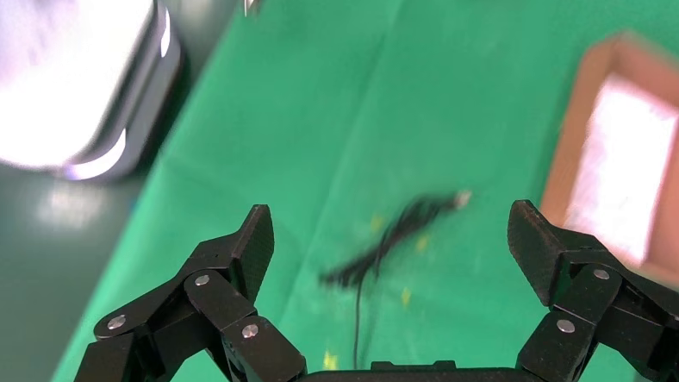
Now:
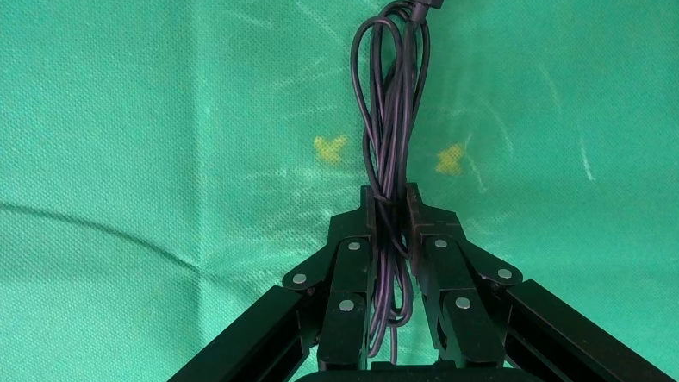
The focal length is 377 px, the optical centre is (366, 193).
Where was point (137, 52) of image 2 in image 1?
[319, 160]
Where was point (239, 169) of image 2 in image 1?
[338, 216]
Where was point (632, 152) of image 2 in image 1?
[499, 264]
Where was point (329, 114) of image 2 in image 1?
[381, 207]
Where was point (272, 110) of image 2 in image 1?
[360, 198]
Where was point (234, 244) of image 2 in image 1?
[324, 247]
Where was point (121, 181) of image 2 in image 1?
[292, 205]
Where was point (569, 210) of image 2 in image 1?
[467, 282]
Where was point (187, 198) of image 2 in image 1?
[314, 221]
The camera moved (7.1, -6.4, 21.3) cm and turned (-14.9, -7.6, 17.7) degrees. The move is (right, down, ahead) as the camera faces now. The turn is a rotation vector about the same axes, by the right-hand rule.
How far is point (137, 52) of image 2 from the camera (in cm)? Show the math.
In image 1: (319, 160)
Lens distortion: small
Corrected for the turn = (319, 160) rotated by (14.9, 7.6, -17.7) degrees = (344, 68)
Disparity in x = 344 - 137 = 207 px
Pixels from centre = 344 - 366 = -22 px
Depth = (focal length * move right - pixels from centre * move ahead) / disparity = (377 * 7.1 - (-22) * 21.3) / 207 = (2676.7 - (-468.6)) / 207 = 3145.3 / 207 = 15.2 cm
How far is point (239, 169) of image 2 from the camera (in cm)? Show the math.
In image 1: (338, 216)
Lens distortion: small
Corrected for the turn = (338, 216) rotated by (14.9, 7.6, -17.7) degrees = (381, 118)
Disparity in x = 381 - 239 = 142 px
Pixels from centre = 381 - 366 = 15 px
Depth = (focal length * move right - pixels from centre * move ahead) / disparity = (377 * 7.1 - 15 * 21.3) / 142 = (2676.7 - 319.5) / 142 = 2357.2 / 142 = 16.6 cm
